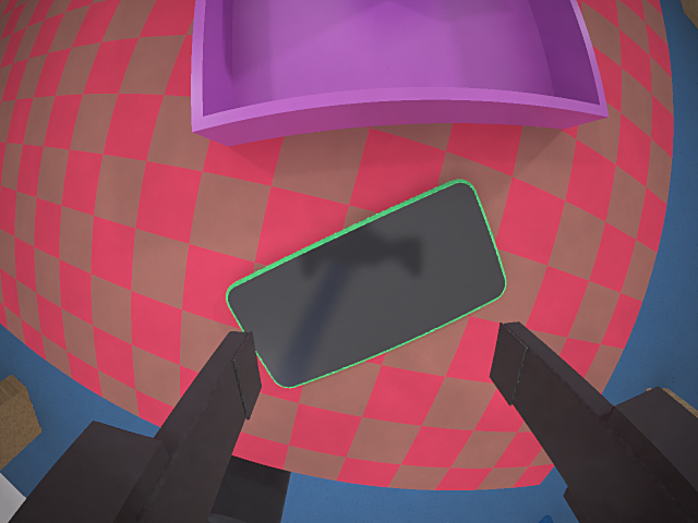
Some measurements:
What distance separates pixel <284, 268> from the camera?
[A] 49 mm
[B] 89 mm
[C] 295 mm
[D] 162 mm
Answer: [D]
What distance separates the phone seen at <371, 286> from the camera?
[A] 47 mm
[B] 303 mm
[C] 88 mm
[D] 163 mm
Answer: [D]
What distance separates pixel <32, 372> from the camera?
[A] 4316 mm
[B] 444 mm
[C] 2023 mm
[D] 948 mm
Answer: [D]
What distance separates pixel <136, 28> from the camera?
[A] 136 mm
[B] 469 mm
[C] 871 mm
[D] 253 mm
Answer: [A]
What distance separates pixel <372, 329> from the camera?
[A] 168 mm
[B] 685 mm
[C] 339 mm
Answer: [A]
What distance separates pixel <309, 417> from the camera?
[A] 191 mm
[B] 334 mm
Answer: [A]
